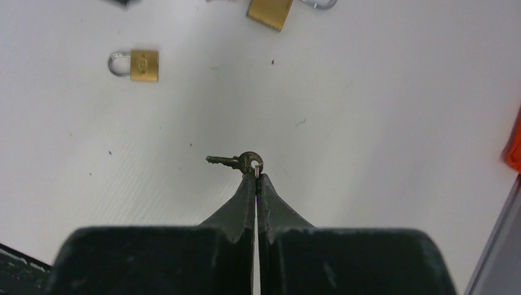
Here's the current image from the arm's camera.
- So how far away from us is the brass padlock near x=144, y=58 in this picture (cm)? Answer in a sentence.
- From the lens, the brass padlock near x=144, y=58 is about 32.5 centimetres away.
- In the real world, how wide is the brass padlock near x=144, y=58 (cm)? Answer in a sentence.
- The brass padlock near x=144, y=58 is roughly 3.7 centimetres across.
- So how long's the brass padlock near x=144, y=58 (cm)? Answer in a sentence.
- Physically, the brass padlock near x=144, y=58 is about 6.2 centimetres in length.
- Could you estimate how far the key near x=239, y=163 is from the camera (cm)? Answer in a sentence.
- The distance from the camera to the key near x=239, y=163 is 15.3 centimetres.
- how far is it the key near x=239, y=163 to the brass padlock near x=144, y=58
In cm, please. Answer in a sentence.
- The real-world distance between the key near x=239, y=163 and the brass padlock near x=144, y=58 is approximately 24.7 centimetres.
